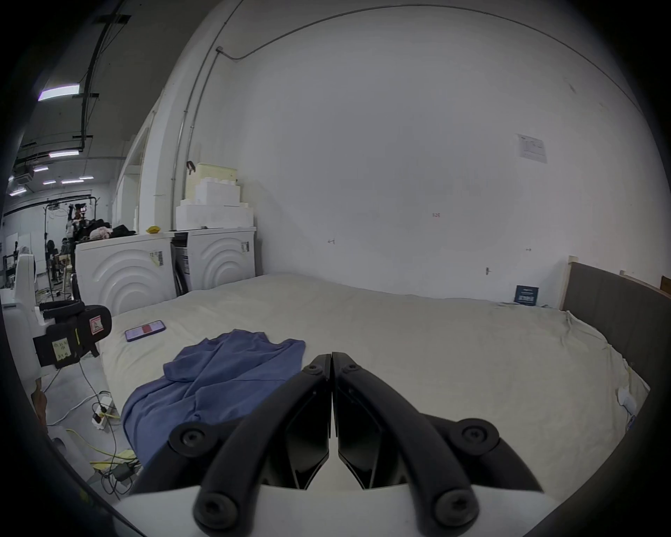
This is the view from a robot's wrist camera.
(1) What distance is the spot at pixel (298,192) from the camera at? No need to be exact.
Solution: 133 cm
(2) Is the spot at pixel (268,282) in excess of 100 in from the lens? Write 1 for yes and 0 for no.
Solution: 0
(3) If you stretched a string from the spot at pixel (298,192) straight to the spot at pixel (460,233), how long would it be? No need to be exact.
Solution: 109 cm
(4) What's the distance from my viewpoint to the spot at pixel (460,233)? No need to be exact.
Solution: 96 cm
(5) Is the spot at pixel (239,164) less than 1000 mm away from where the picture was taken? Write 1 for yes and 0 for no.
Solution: 0
